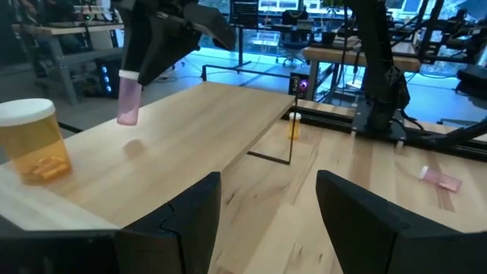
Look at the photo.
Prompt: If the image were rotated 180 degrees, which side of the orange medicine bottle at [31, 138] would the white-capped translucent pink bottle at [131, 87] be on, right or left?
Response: left

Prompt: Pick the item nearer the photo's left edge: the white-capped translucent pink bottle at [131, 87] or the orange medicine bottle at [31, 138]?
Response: the orange medicine bottle

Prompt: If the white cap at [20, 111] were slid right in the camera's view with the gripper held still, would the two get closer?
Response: yes

